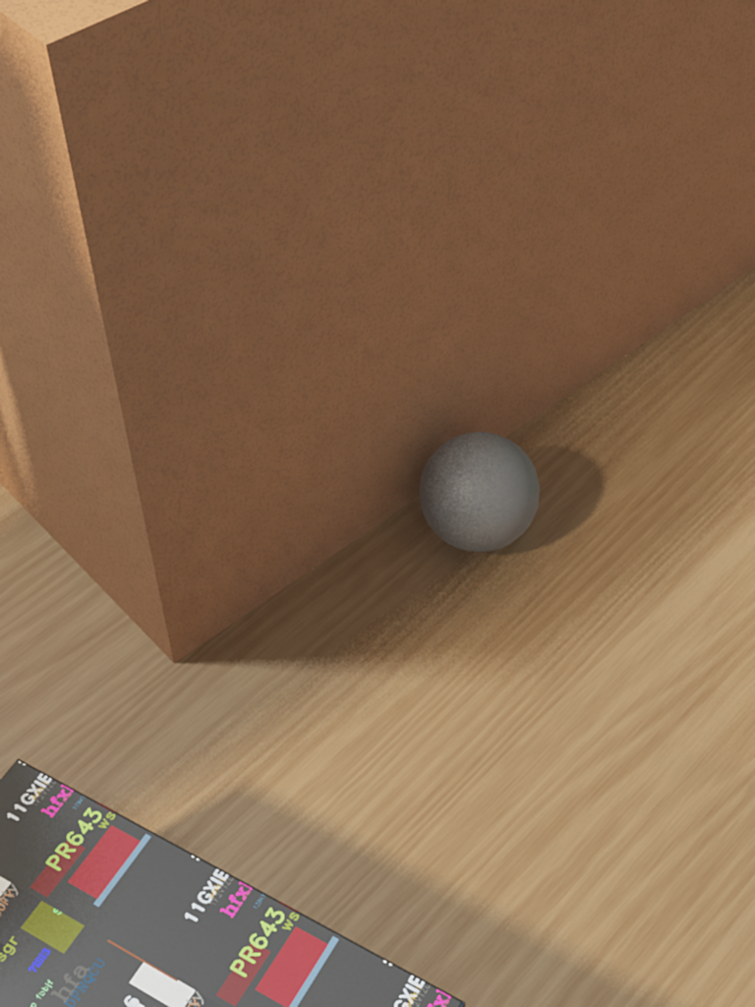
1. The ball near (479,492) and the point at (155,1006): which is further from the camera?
The ball near (479,492).
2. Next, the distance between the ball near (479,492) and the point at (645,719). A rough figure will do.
9 centimeters.
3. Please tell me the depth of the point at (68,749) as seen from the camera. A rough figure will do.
44 centimeters.
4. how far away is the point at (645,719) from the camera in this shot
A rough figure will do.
45 centimeters.
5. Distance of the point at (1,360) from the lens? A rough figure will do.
44 centimeters.
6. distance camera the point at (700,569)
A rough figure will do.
49 centimeters.
